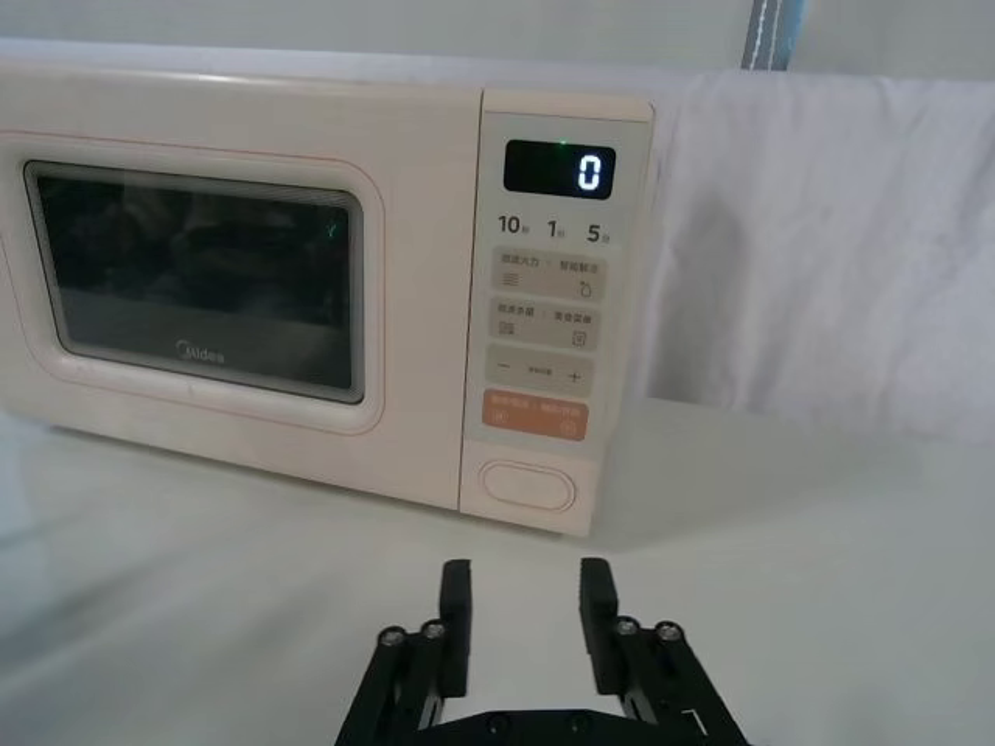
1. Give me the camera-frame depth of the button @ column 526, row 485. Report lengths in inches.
The camera is 14.1 inches from the button @ column 526, row 485.
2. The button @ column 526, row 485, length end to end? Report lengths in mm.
I'd guess 56 millimetres.
